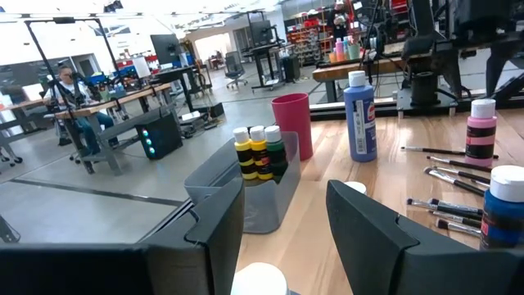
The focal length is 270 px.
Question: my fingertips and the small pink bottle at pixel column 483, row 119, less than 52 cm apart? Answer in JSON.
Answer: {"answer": true}

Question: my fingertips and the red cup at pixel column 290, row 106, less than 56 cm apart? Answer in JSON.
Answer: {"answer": true}

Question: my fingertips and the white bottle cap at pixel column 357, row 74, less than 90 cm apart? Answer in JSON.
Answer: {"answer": true}

